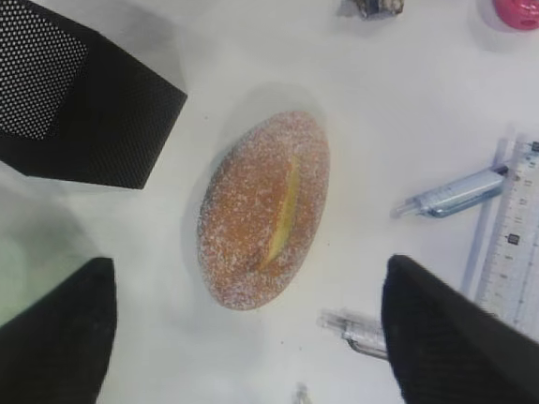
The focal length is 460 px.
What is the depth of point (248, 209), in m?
0.23
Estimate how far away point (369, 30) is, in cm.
28.4
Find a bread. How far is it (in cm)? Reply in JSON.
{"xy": [262, 212], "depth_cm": 22.4}
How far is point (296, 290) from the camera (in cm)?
27.6
